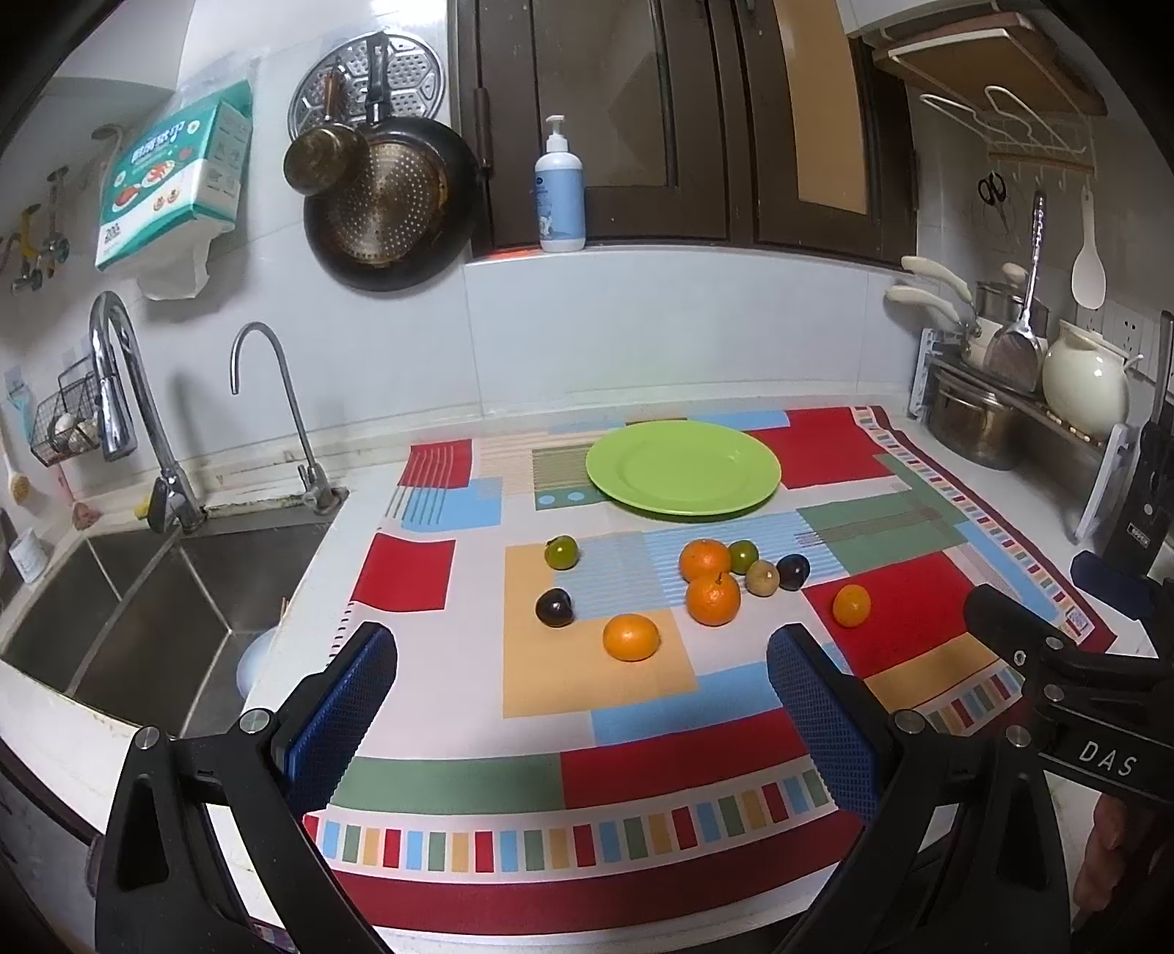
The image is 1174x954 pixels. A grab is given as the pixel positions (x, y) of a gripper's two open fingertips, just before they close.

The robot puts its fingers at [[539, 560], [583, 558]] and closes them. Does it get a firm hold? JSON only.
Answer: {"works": true}

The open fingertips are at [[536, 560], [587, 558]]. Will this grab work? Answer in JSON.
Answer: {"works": true}

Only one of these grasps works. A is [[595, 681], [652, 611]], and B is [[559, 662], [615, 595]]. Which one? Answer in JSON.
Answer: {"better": "A", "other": "misses"}

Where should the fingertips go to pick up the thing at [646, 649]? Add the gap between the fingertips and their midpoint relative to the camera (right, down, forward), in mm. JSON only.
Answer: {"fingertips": [[620, 611], [637, 687]], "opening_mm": 69, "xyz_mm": [31, 100, 292]}

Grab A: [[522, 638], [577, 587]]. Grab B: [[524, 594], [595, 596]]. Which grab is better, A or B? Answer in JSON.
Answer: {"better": "A", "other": "slips"}

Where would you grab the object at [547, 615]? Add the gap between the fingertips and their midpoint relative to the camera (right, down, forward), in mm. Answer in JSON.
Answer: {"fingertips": [[519, 625], [588, 603]], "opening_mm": 54, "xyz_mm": [-20, 86, 323]}

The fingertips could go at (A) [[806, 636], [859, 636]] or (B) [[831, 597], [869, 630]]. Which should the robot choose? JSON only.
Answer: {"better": "B", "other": "slips"}

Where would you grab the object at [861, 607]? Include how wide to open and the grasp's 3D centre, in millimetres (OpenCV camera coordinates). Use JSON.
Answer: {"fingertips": [[819, 602], [876, 628]], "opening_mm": 52, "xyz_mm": [202, 89, 291]}

